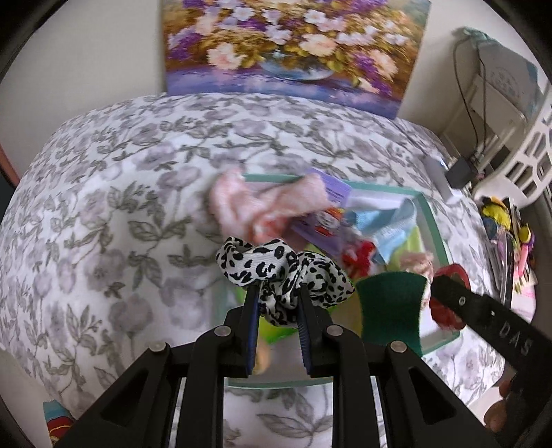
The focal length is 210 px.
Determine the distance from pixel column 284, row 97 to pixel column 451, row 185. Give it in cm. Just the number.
41
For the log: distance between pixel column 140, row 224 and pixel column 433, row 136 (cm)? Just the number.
75
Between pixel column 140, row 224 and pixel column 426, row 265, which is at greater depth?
pixel column 140, row 224
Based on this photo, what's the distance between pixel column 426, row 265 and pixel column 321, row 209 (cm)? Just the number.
14
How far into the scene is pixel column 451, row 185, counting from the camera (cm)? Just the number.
31
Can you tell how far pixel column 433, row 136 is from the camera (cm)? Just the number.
46
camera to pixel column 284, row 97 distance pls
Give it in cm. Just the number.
41
